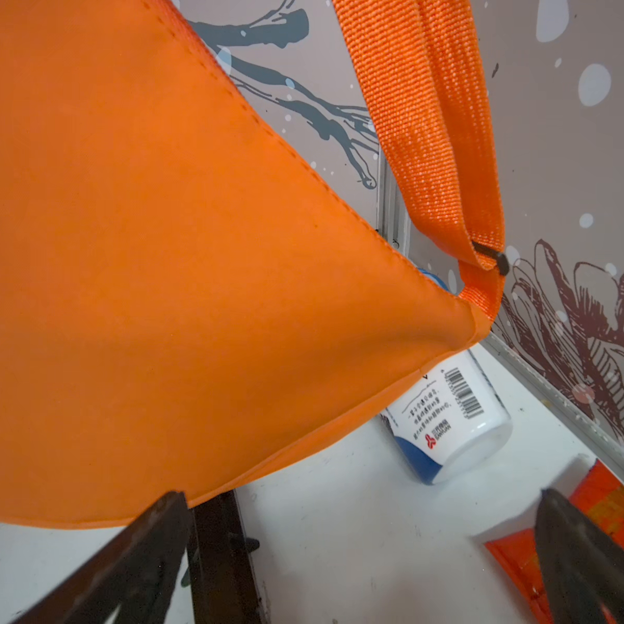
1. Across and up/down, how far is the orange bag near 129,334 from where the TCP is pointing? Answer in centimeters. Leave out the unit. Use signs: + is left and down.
7.1, -3.4
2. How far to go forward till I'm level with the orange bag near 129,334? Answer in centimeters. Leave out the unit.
2.9
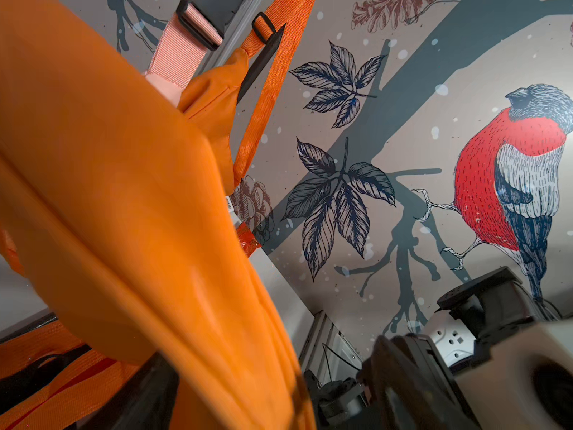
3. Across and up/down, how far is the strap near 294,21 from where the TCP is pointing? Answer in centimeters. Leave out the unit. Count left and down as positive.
-2.6, -15.3
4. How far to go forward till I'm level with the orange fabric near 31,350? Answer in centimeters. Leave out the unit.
9.8
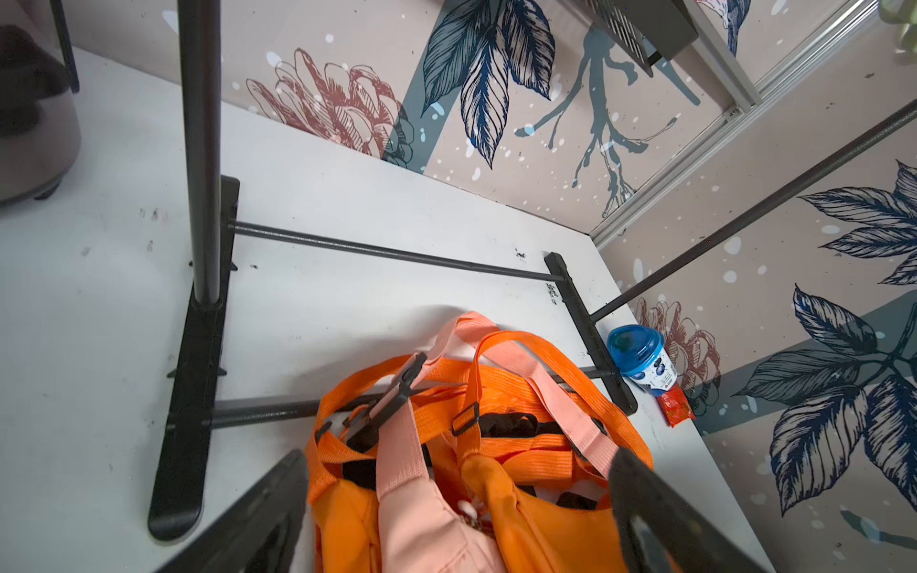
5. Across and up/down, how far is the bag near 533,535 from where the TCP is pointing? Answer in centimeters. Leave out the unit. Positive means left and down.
-5.4, 16.3
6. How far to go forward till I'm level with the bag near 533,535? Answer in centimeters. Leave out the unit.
6.3
